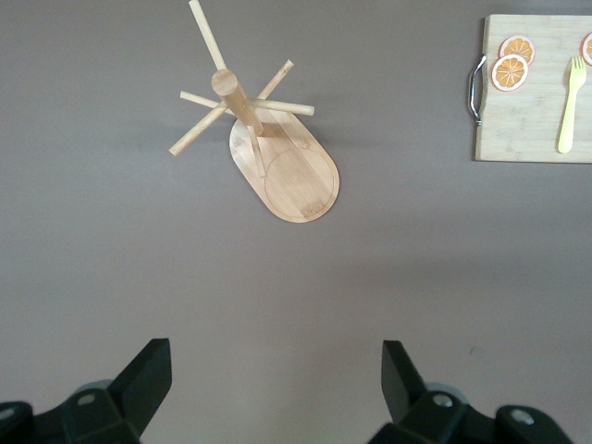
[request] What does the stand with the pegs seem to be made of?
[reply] Light-coloured wood
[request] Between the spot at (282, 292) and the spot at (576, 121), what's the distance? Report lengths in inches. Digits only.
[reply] 23.2
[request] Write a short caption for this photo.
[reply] A robot gripper hovers over a grey surface holding a stand with several pegs and a board with citrus slices and a fork.
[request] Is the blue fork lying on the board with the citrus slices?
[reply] There is a fork on that board, but it is pale yellow rather than blue.
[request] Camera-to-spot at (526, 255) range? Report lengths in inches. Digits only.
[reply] 25.6
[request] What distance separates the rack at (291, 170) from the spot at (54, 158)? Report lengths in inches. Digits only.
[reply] 16.2
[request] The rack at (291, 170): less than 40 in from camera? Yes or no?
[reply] yes
